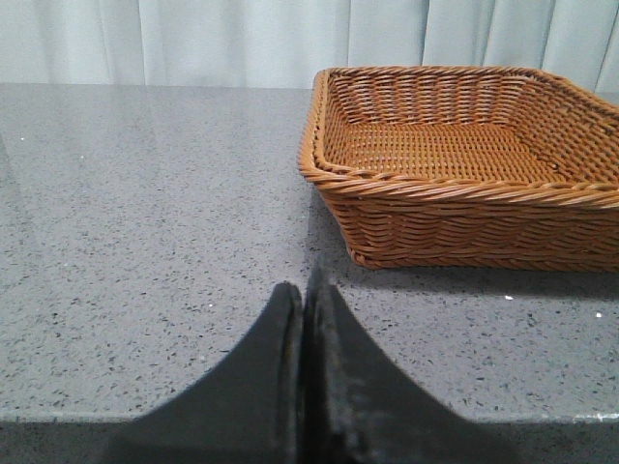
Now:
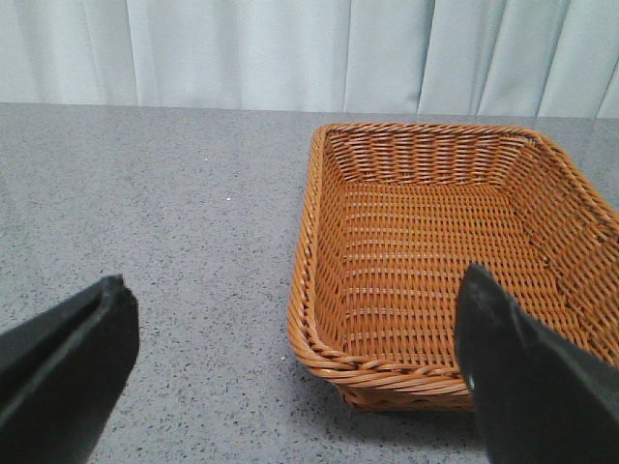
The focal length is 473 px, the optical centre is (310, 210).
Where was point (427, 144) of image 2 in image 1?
[430, 85]
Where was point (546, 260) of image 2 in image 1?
[555, 167]
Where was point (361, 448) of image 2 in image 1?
[374, 292]
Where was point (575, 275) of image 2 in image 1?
[586, 168]
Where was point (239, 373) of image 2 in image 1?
[246, 245]
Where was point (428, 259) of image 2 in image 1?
[436, 167]
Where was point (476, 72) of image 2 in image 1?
[474, 46]
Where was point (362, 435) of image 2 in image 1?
[374, 284]
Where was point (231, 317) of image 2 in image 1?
[237, 211]
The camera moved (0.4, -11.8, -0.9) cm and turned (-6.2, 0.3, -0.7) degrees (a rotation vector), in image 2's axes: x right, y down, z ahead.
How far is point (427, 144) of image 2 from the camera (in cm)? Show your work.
Same point in image 1: (430, 85)
Lens distortion: small
Corrected for the turn = (430, 85) rotated by (6.2, -0.3, 0.7) degrees = (433, 30)
Disparity in y = 30 - 144 = -114 px
Pixels from centre = 30 - 210 = -180 px
Depth = (focal length × move down - pixels from centre × move ahead) / disparity = (473 × (-11.8) - (-180) × (-0.9)) / (-114) = (-5581.4 - 162) / (-114) = -5743.4 / (-114) = 50.4 cm
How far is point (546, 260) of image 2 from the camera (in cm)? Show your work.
Same point in image 1: (555, 167)
Lens distortion: small
Corrected for the turn = (555, 167) rotated by (6.2, -0.3, 0.7) degrees = (556, 118)
Disparity in y = 118 - 260 = -142 px
Pixels from centre = 118 - 210 = -92 px
Depth = (focal length × move down - pixels from centre × move ahead) / disparity = (473 × (-11.8) - (-92) × (-0.9)) / (-142) = (-5581.4 - 82.8) / (-142) = -5664.2 / (-142) = 39.9 cm
